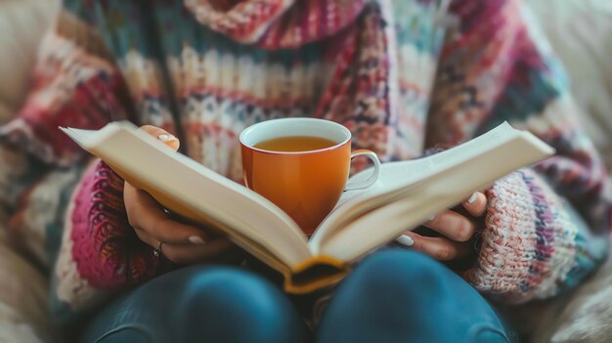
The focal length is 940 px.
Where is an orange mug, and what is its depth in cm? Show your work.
Pixel: (302, 168)
Opposite edges: (241, 151), (372, 184)
Size in the image = sqrt((372 - 241)^2 + (184 - 151)^2) = 135 px
Physical size ≈ 9.6 cm
Depth = focal length * physical size / size in the image = 940 * 9.6 / 135 = 66.8 cm
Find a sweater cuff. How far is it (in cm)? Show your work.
Pixel: (100, 245)
Opposite edges: (92, 306), (108, 167)
Size in the image = sqrt((108 - 92)^2 + (306 - 167)^2) = 140 px
Physical size ≈ 10.9 cm
Depth = focal length * physical size / size in the image = 940 * 10.9 / 140 = 73.2 cm
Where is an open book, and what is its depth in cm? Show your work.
Pixel: (342, 224)
Opposite edges: (65, 130), (549, 153)
Size in the image = sqrt((549 - 65)^2 + (153 - 130)^2) = 485 px
Physical size ≈ 32.3 cm
Depth = focal length * physical size / size in the image = 940 * 32.3 / 485 = 62.6 cm
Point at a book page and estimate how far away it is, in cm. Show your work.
Pixel: (196, 191)
Opposite edges: (64, 130), (310, 253)
Size in the image = sqrt((310 - 64)^2 + (253 - 130)^2) = 275 px
Physical size ≈ 18.2 cm
Depth = focal length * physical size / size in the image = 940 * 18.2 / 275 = 62.2 cm
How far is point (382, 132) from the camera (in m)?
0.86
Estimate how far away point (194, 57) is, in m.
0.89
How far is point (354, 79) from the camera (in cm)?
88.3
